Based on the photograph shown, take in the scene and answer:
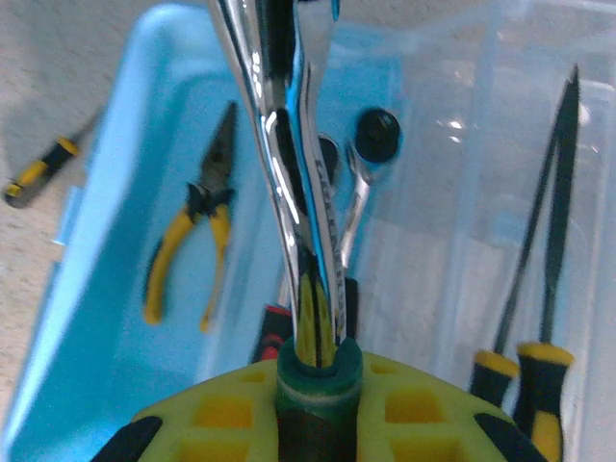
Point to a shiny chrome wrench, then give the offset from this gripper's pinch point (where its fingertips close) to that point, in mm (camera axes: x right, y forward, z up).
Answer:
(289,144), offset (-4, -35, 48)

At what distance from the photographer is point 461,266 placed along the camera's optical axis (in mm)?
253

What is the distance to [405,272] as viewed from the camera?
0.254m

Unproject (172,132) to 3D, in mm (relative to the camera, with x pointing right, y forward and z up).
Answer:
(-98, 270, 74)

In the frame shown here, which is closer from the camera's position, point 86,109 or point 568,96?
point 568,96

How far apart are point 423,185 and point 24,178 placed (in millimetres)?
281

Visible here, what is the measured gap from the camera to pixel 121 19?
296 millimetres

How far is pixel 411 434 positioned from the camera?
0.058m

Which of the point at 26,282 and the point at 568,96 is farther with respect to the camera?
the point at 26,282

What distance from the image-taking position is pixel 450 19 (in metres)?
0.283

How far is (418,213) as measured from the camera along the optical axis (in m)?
0.260

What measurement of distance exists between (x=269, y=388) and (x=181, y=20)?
224mm

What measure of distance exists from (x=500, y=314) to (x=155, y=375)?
0.755 feet

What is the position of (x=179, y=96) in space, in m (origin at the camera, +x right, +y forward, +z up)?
(-0.093, 0.270, 0.099)

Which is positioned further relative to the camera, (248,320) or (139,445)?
(248,320)

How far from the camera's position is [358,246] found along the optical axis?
177 millimetres

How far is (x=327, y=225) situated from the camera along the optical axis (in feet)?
0.212

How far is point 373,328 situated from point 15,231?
0.872 ft
